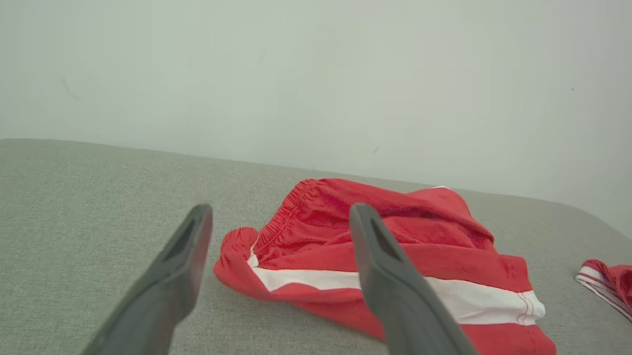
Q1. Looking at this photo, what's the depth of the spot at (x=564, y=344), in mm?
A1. 320 millimetres

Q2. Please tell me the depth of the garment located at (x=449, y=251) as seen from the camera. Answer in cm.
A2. 29.4 centimetres

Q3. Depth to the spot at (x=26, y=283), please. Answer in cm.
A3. 22.0 centimetres

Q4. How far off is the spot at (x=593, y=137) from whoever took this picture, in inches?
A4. 32.6 inches

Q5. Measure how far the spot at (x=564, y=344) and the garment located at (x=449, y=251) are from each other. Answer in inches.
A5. 5.6 inches

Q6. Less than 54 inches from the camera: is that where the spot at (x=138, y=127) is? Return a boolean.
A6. true

